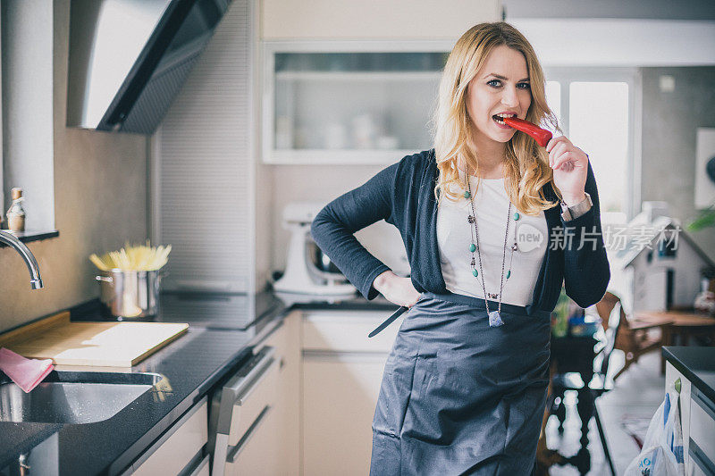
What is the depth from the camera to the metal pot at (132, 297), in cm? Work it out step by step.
Edges: (95, 280), (160, 280)
Physical size parallel to the image plane ≈ 20.3 cm
Size in the image = 160 - 95 = 65 px
Focal length ≈ 630 px
Depth = focal length · physical size / size in the image = 630 · 20.3 / 65 = 196.8 cm
